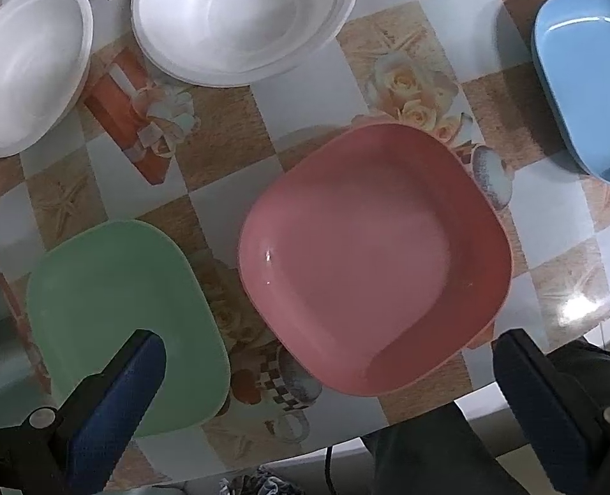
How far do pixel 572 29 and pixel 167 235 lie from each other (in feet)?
1.078

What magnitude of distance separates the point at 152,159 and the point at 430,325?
21.7cm

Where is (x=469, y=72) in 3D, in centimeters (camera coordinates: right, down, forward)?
(10.9, -11.6, 22.7)

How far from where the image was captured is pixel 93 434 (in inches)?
2.67

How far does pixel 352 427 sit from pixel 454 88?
0.787ft

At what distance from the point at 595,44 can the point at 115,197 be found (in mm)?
374

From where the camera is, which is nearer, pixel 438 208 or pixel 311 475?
pixel 438 208

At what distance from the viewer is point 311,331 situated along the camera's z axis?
0.250 m

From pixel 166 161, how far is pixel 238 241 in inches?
3.11

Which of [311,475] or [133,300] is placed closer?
[133,300]

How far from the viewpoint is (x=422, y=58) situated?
0.754 ft

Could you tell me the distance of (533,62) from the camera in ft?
0.706

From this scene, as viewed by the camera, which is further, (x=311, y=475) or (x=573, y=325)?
(x=311, y=475)

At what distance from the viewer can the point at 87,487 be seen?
0.062m

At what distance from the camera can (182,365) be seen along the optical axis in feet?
0.839

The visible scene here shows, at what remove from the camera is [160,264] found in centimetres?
25.3

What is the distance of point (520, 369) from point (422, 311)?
0.163 meters

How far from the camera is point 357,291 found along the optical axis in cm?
24.7

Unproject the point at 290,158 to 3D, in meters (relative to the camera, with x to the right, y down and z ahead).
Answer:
(-0.010, -0.056, 0.245)

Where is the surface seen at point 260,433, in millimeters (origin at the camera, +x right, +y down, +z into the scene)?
(-34, 134, 260)

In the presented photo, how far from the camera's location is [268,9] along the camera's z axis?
0.236 m
